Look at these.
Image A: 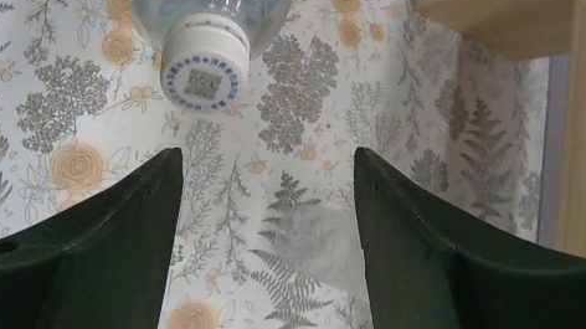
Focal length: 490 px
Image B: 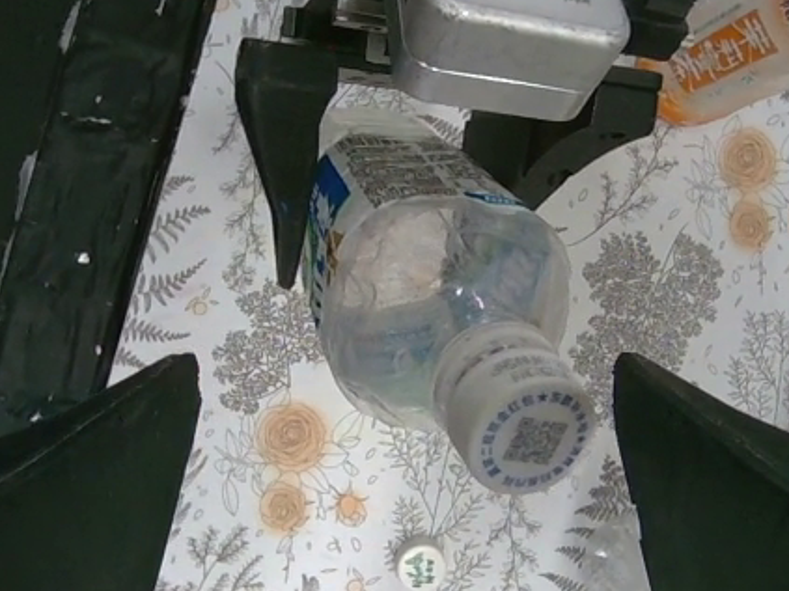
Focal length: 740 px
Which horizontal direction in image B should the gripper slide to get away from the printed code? left
